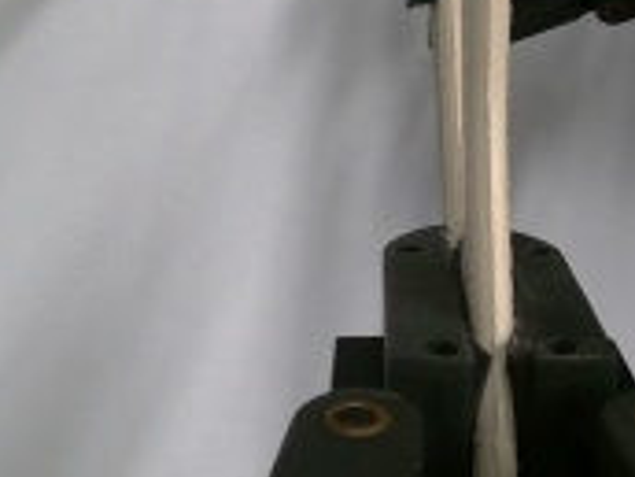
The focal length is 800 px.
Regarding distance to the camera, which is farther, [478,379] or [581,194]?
[581,194]

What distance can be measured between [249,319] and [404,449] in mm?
136

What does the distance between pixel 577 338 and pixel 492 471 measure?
0.017 metres

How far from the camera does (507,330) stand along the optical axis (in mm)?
89

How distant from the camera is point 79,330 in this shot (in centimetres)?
18.8

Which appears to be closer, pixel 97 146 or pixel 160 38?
pixel 97 146

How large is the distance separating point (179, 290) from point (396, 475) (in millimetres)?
140

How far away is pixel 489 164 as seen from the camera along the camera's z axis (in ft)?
0.295

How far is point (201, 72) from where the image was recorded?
23.5cm

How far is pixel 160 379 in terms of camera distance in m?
0.189

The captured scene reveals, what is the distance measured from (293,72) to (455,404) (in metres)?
0.180

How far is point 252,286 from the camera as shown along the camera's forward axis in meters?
0.209

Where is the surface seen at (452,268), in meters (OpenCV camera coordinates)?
(0.018, 0.004, 0.107)

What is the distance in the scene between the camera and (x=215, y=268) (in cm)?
20.8

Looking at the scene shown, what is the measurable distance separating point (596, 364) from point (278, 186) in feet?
0.505

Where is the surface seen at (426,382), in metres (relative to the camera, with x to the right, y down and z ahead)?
(0.012, 0.015, 0.083)

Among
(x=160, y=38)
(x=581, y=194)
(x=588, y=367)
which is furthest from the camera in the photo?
(x=581, y=194)

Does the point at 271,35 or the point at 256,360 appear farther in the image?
the point at 271,35

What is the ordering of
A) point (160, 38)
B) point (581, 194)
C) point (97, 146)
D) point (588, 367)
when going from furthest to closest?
point (581, 194) → point (160, 38) → point (97, 146) → point (588, 367)

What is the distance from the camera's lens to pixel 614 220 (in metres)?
0.273

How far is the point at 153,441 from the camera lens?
0.596 ft

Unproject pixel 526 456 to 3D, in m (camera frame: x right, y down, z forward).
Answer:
(0.022, 0.023, 0.082)
